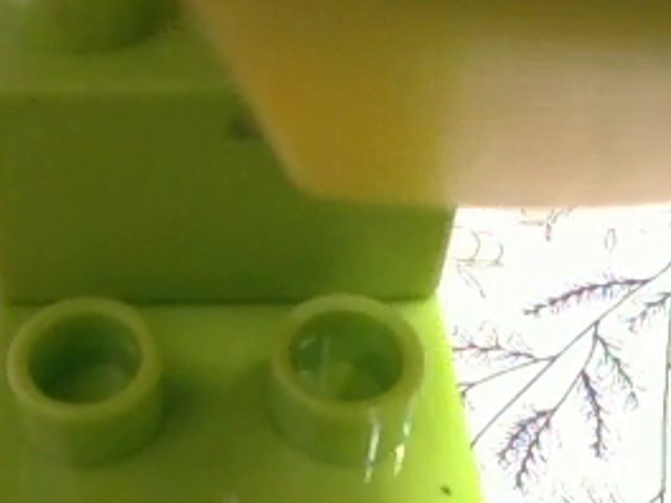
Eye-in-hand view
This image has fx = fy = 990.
I'd like the distance from the camera to the square green brick seen at (141, 125). Measure in inches. No need to be exact. -> 2 inches.
How far into the scene is the point at (306, 265), counting from the camera (inches)? No need to be exact. -> Looks like 3 inches.
Give me the range from the camera to the point at (163, 298). Measure in inches. No need to be exact. -> Its depth is about 3 inches.
